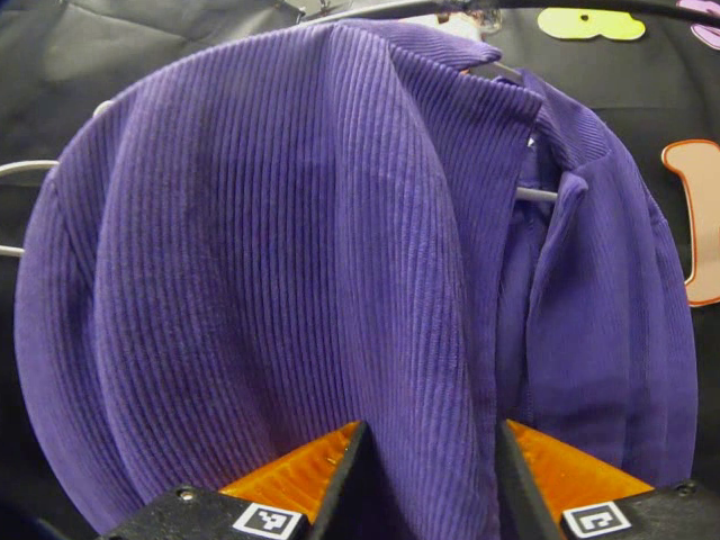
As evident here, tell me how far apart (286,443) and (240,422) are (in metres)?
0.024

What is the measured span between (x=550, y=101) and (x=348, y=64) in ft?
0.412

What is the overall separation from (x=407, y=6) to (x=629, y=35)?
1.887 feet

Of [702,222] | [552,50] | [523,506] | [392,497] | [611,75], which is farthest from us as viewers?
[552,50]

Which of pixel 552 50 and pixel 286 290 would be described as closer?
pixel 286 290

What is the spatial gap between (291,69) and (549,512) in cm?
17.4

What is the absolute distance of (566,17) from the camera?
17.44 inches

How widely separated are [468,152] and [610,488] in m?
0.142

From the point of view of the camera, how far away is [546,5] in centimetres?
15.5

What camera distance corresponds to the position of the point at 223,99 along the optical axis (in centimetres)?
10.8

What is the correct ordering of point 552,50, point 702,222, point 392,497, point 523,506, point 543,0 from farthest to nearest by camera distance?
1. point 552,50
2. point 702,222
3. point 543,0
4. point 392,497
5. point 523,506

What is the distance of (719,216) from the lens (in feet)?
1.015

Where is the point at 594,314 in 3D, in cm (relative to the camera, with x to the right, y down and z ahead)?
(11.4, 2.7, 14.8)

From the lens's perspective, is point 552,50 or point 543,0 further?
point 552,50

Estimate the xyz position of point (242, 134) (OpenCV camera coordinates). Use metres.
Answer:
(-0.042, -0.051, 0.110)

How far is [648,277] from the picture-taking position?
0.536 feet

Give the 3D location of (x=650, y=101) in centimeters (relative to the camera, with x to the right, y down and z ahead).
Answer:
(44.6, -31.0, 36.8)

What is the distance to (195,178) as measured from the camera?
10.6cm

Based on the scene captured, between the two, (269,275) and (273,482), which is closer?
(273,482)

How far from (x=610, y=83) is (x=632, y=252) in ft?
1.586

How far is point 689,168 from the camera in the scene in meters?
0.326

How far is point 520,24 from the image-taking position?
0.493 m

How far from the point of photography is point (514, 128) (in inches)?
5.11
